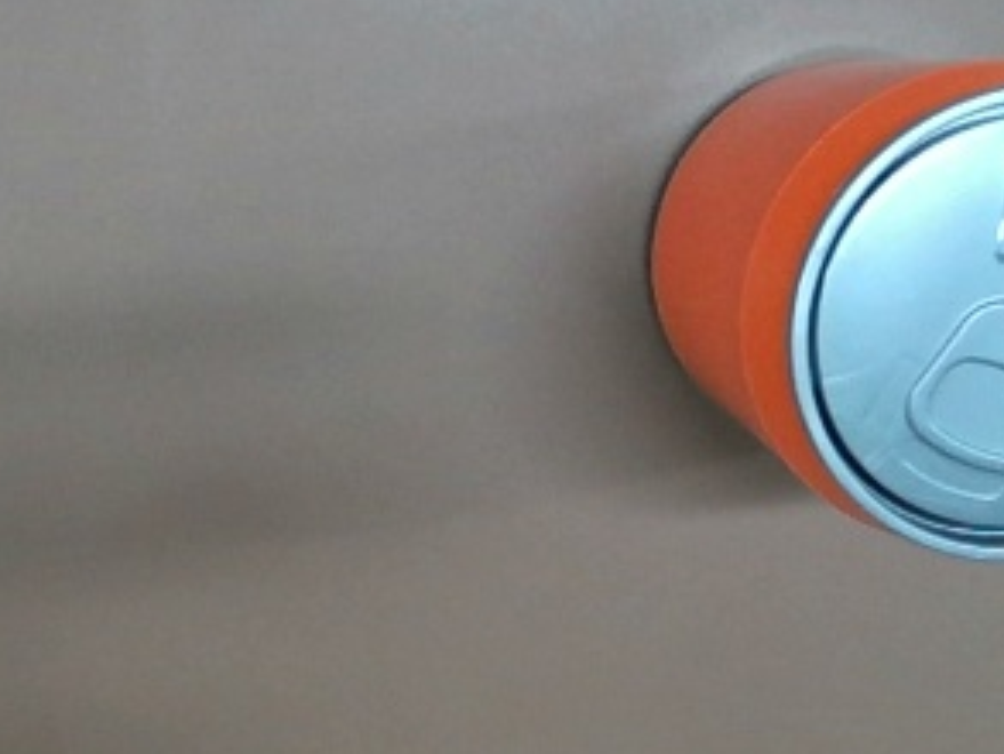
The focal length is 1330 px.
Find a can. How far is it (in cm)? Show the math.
Position in the image: (974, 289)
Edges: (964, 63), (964, 553)
Span in pixels = 553 − 63 = 490 px
True span ≈ 17.3 cm
Depth = focal length × true span / span in pixels = 1330 × 17.3 / 490 = 47.0 cm
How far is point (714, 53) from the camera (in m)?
0.629
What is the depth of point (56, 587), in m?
0.693
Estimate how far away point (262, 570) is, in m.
0.689
